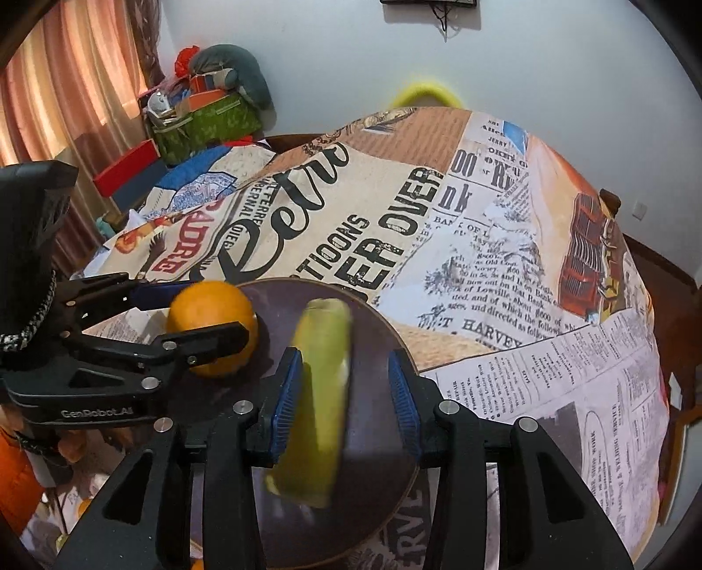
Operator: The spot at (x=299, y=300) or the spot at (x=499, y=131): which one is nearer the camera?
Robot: the spot at (x=299, y=300)
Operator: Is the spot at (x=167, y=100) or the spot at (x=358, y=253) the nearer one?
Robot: the spot at (x=358, y=253)
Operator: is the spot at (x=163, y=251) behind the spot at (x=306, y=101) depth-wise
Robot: no
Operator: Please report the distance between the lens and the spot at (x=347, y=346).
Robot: ~15.3 centimeters
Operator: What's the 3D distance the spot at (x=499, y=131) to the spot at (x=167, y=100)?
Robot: ~181.1 centimeters
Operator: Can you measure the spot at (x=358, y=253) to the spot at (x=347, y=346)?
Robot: ~12.0 centimeters
